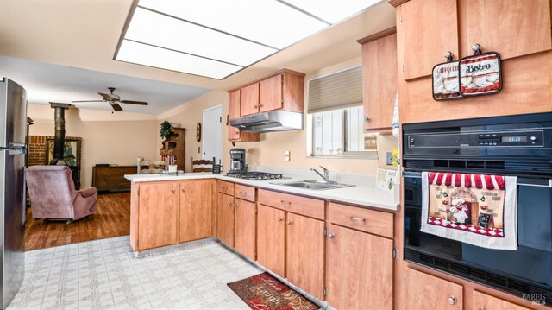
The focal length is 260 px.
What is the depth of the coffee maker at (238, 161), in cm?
369.7
